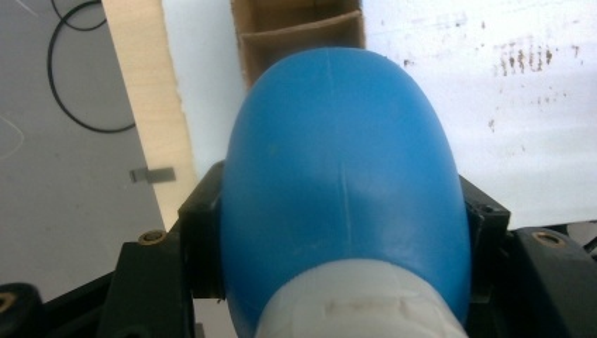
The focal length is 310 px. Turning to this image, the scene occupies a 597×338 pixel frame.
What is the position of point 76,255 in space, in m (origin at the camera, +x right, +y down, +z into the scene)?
(-0.914, 0.355, 1.247)

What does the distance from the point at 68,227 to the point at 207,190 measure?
57.52 inches

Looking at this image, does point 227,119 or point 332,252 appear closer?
point 332,252

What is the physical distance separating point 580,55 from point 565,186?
0.176 m

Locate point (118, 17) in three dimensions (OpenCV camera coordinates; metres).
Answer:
(-0.243, -0.205, 0.410)

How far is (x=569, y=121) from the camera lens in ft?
1.334

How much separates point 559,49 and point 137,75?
559mm

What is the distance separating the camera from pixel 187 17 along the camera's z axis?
1.291 ft

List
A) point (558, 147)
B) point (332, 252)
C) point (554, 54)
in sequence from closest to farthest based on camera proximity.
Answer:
point (332, 252), point (554, 54), point (558, 147)

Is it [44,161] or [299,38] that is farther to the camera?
[44,161]

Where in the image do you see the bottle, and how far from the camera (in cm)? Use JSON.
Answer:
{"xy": [345, 190], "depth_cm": 6.6}

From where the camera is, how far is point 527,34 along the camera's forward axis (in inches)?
15.00

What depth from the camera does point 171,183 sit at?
0.468 metres

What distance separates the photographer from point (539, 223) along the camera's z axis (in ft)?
1.462

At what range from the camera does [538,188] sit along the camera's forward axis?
0.431 meters

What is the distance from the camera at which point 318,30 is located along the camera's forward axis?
247mm

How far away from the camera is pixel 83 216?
3.936 feet

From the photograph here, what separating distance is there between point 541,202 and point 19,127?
1554 millimetres
